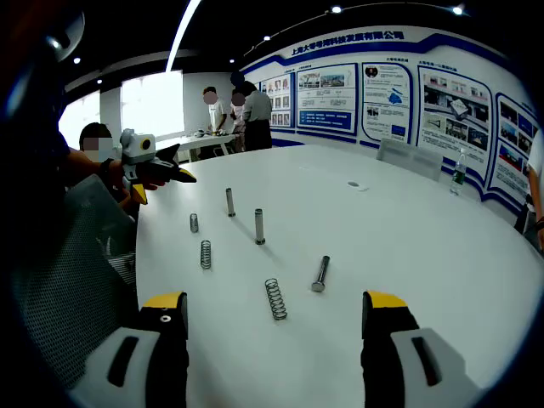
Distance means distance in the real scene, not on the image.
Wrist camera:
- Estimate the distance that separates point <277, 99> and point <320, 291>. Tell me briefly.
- About 359.4 cm.
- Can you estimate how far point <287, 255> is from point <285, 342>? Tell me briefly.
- About 13.3 cm.
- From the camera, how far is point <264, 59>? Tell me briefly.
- Maybe 286.3 cm.
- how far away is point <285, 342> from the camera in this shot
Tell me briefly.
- I'd estimate 14.3 cm.
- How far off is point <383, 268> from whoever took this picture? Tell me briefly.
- Depth: 22.3 cm.
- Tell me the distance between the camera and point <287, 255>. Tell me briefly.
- About 25.9 cm.
